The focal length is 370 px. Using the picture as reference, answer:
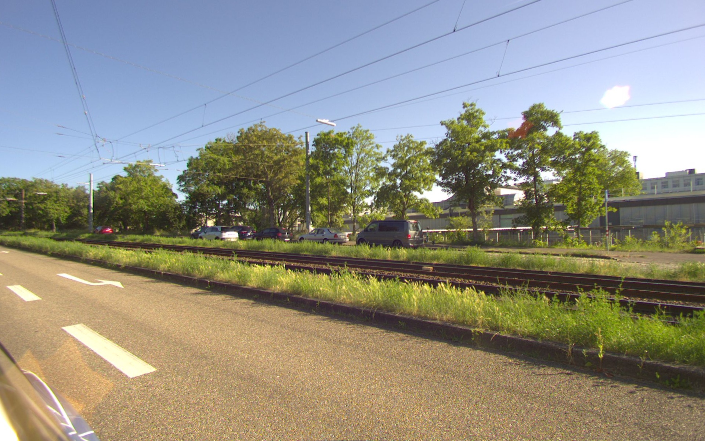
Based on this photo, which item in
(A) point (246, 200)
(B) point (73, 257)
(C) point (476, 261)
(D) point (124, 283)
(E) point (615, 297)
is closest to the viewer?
(E) point (615, 297)

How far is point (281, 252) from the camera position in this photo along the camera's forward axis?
63.5 feet

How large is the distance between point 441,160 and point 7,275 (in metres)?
22.0

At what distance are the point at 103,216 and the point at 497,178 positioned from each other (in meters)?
82.5

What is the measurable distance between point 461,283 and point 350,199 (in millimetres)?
30020

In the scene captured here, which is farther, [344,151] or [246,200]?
[246,200]

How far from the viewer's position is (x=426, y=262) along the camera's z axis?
1379cm

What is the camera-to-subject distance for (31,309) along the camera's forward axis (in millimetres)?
6748

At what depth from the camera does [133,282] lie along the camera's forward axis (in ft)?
32.8

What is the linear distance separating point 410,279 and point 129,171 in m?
67.8

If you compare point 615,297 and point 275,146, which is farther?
point 275,146

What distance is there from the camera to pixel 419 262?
552 inches

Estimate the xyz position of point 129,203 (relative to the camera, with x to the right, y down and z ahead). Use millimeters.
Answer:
(-37367, -2587, 62764)

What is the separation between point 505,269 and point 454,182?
14138 millimetres

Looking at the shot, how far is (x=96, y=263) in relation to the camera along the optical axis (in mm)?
14298

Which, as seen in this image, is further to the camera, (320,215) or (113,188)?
(113,188)

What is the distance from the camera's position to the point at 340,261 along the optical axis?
15349 mm

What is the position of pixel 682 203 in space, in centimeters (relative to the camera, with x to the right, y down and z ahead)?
(3251, -145, 3548)

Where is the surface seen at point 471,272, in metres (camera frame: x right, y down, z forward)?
(3.94, 1.64, 11.61)

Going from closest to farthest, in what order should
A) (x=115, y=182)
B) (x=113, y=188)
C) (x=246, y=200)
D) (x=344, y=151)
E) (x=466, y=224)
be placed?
(x=466, y=224), (x=344, y=151), (x=246, y=200), (x=113, y=188), (x=115, y=182)

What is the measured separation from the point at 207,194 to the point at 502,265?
1895 inches

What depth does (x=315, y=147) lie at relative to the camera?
37.5 m

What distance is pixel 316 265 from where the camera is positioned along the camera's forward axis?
14030 millimetres
